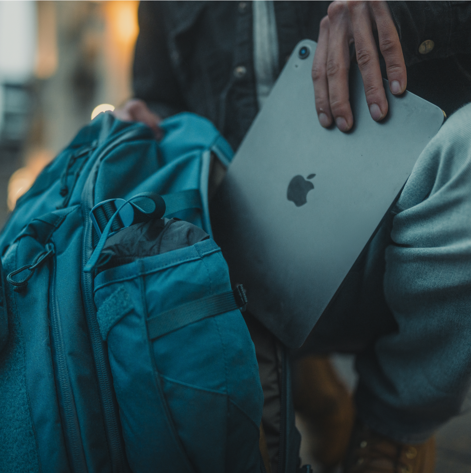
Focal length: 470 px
> Longest side of the silver tablet — how long (centimeters)? Number only.
21.8
> Say the depth of the silver tablet. Report lengths in centimeters. Number only.
39.4
